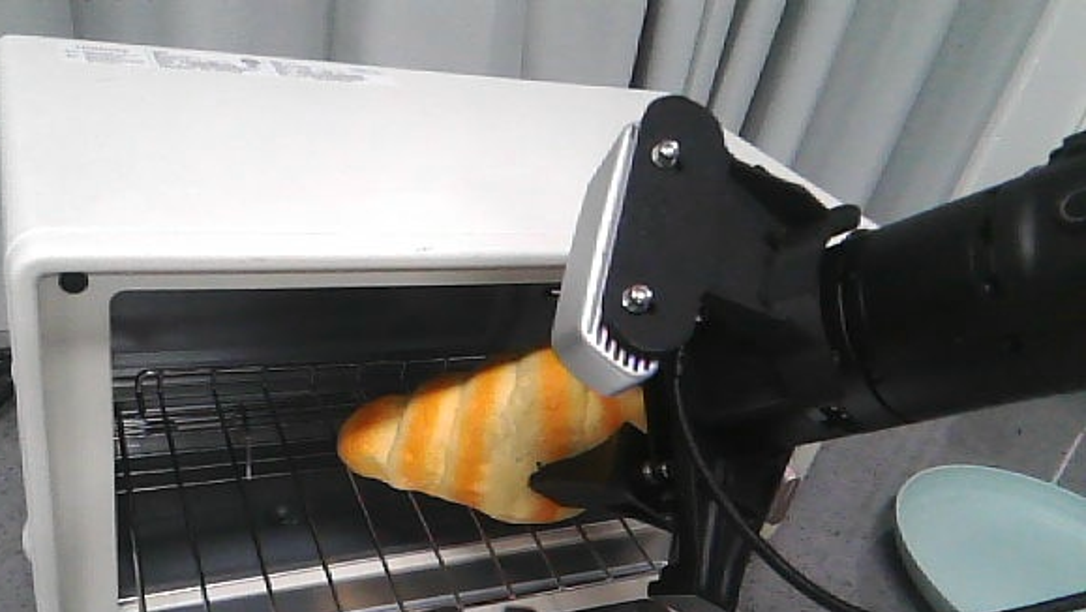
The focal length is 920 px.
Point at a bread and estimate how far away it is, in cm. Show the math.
Position in the image: (467, 440)
Endpoints: (469, 504), (514, 359)
Span in pixels = sqrt((514 - 469)^2 + (504 - 359)^2) = 152 px
True span ≈ 6.3 cm
Depth = focal length * true span / span in pixels = 920 * 6.3 / 152 = 38.1 cm
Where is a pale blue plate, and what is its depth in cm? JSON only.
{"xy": [993, 539], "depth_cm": 57.1}
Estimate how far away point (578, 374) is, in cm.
23.0
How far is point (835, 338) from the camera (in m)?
0.24
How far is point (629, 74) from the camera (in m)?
0.67
